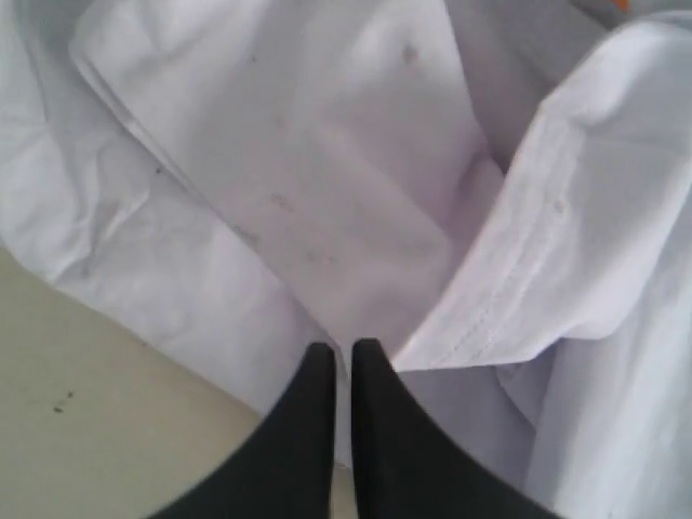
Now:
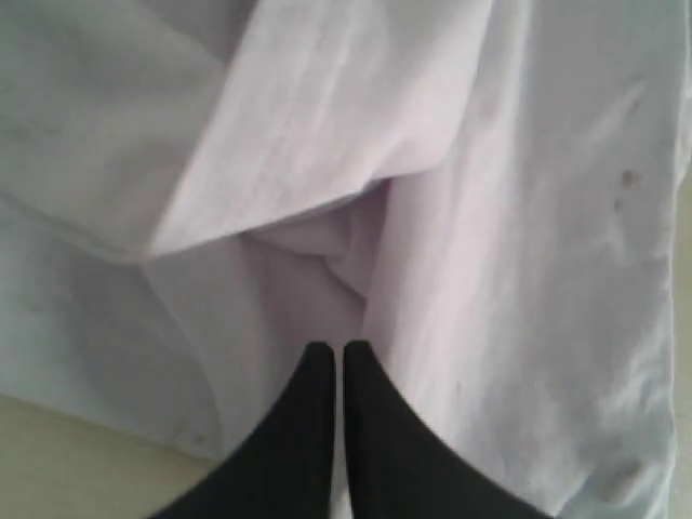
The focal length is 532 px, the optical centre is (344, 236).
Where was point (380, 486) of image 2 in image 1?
on the gripper
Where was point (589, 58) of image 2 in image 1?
out of view
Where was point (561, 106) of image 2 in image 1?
out of view
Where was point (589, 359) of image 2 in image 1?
out of view
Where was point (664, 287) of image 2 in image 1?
out of view
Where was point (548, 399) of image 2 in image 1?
out of view
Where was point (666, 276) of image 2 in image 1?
out of view
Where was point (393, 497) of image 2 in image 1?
on the gripper
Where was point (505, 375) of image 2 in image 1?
out of view
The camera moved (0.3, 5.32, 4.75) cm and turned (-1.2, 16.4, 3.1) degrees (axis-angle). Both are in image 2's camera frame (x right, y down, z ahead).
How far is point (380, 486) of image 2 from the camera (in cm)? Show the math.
In image 1: it moves with the camera, so can't triangulate
Depth ~ 6.6 cm
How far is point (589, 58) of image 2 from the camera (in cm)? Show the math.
In image 1: out of view, so can't triangulate
Depth ~ 19.9 cm
